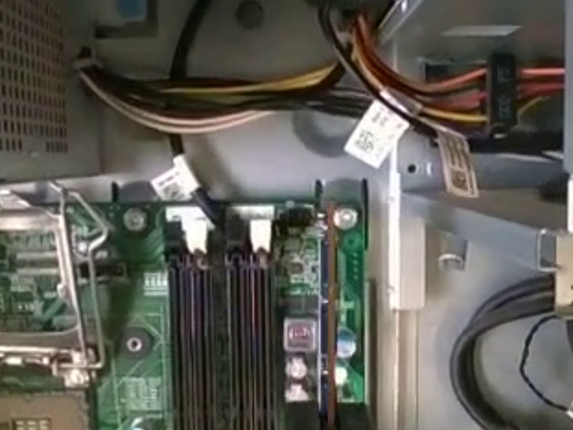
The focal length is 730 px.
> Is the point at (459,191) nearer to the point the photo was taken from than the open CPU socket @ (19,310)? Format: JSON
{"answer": true}
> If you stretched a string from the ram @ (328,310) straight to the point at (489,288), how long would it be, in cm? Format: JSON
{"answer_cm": 6.3}
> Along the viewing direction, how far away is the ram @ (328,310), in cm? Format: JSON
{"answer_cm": 25.0}
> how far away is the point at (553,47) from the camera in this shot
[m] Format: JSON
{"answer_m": 0.216}
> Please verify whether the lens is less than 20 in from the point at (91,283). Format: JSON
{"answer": true}
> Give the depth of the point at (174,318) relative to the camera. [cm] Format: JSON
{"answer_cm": 24.7}
